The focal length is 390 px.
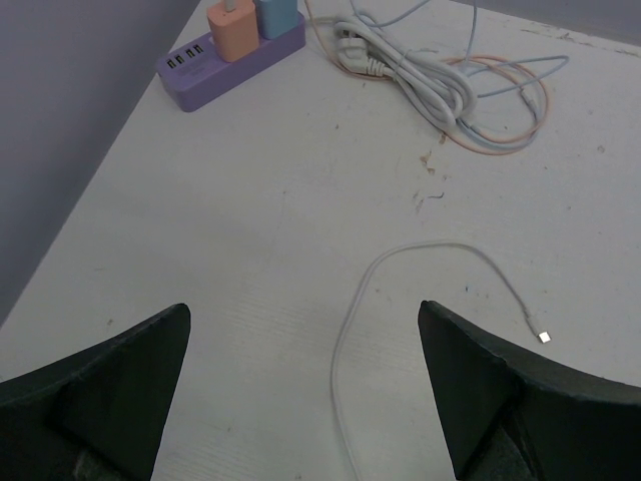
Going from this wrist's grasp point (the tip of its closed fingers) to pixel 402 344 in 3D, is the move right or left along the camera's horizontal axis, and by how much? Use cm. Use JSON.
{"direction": "right", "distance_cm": 6.9}

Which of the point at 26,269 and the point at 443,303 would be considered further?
the point at 26,269

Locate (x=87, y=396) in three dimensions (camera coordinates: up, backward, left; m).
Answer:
(-0.032, -0.082, 0.051)

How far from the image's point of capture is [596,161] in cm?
38.7

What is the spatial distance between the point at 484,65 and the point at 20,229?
0.492m

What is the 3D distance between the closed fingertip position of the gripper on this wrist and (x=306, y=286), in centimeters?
18.5

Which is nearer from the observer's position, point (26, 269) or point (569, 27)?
point (26, 269)

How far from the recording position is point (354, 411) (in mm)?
298

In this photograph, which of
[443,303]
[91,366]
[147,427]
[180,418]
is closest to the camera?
[91,366]

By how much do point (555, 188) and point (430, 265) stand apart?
0.152m

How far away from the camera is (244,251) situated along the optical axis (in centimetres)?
34.2

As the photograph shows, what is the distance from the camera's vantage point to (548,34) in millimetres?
448

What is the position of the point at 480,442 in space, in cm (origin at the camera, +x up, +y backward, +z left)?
(-4.8, -9.3, -3.7)

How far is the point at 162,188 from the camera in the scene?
0.362 m

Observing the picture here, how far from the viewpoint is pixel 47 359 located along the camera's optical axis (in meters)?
0.306

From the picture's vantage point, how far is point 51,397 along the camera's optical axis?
0.233ft

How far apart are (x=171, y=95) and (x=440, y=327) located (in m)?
0.371

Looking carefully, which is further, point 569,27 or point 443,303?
point 569,27

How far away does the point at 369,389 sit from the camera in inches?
11.98

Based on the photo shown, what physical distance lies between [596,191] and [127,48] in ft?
1.633

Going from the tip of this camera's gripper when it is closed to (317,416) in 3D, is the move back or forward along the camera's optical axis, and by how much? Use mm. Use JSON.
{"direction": "forward", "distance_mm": 148}

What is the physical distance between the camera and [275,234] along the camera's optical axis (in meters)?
0.349

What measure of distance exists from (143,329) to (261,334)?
0.691 feet

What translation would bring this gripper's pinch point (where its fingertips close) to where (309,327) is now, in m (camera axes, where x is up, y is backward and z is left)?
(-0.044, -0.172, 0.006)

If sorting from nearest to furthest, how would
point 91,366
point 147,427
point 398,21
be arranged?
point 91,366 < point 147,427 < point 398,21

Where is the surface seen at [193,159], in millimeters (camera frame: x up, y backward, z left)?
(81, -374, 128)

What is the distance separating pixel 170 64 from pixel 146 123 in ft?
0.204
